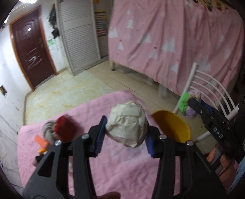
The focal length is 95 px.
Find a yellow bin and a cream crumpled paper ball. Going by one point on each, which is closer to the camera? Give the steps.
Yellow bin: at (173, 127), depth ≈ 43.6 cm
Cream crumpled paper ball: at (127, 122), depth ≈ 8.3 cm
Comparison: 8.3 < 43.6
Answer: cream crumpled paper ball
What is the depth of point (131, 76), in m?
1.72
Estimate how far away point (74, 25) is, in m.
1.26
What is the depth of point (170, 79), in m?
1.09
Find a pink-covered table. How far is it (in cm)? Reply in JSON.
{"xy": [122, 168], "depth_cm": 17.7}
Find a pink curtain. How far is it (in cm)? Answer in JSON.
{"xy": [176, 38], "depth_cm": 83.0}
